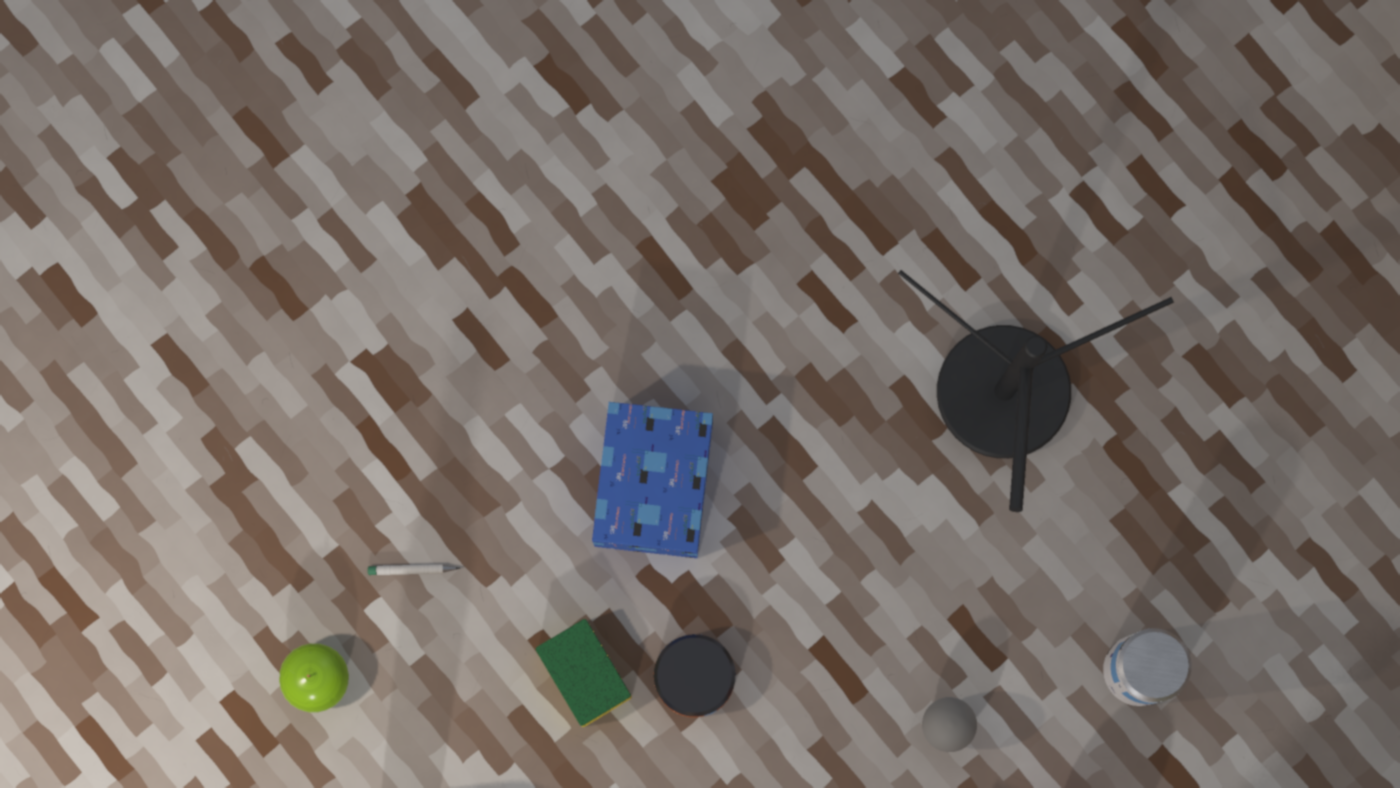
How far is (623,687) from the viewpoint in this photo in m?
2.753

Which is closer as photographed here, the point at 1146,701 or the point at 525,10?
the point at 1146,701

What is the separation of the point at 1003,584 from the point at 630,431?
0.425m

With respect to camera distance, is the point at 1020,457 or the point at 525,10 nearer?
the point at 1020,457

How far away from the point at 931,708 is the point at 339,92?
91.5cm

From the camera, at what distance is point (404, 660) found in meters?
2.796

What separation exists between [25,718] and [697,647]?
70.6cm

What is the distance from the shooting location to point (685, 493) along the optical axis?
275.2 centimetres

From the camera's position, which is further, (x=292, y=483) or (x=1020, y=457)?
(x=292, y=483)

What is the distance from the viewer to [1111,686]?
276.2 centimetres

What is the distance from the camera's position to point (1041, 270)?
2858 millimetres

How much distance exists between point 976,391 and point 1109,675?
0.328 meters

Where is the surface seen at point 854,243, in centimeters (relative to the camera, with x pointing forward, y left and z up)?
(286.3, -16.6, 16.1)

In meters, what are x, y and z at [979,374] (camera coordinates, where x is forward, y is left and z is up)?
(2.827, -0.296, 0.021)

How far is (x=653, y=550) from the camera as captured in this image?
277.7cm

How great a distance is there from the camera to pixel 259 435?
2.833 metres

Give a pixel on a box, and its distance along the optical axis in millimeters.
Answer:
(652,480), 2754 millimeters

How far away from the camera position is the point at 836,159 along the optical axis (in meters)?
2.878
